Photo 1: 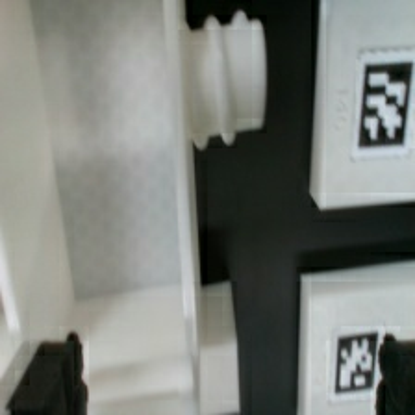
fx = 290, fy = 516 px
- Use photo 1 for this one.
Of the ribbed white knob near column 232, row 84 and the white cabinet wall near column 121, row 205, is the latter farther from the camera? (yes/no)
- yes
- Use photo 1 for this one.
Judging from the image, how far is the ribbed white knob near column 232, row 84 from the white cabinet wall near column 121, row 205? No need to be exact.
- approx. 70 mm
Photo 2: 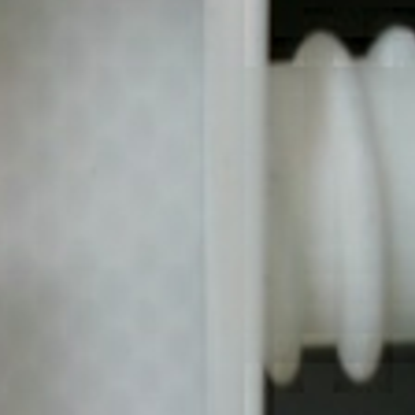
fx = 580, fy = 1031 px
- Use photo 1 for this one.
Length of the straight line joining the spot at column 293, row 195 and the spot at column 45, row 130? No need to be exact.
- approx. 111 mm
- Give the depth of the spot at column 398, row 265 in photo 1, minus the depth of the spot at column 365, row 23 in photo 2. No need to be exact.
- 37 mm
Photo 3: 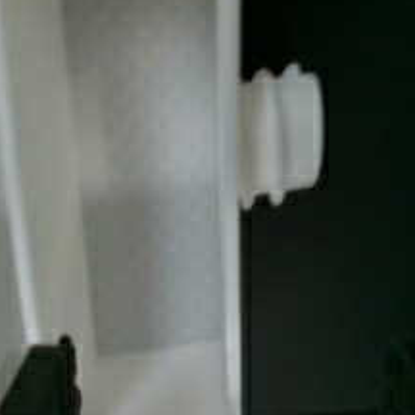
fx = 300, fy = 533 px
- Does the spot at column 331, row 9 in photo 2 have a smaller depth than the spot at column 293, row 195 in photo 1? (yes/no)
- yes
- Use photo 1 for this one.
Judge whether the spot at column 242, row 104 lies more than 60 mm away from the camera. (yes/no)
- yes
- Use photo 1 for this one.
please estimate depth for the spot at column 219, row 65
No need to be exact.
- approx. 86 mm
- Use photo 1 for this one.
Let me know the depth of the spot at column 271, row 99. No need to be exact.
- approx. 130 mm
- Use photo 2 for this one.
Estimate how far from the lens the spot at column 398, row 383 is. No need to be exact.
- approx. 119 mm
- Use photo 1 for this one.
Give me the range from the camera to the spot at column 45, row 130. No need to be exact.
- approx. 123 mm
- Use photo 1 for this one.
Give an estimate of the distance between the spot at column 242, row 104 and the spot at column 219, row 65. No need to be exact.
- approx. 10 mm
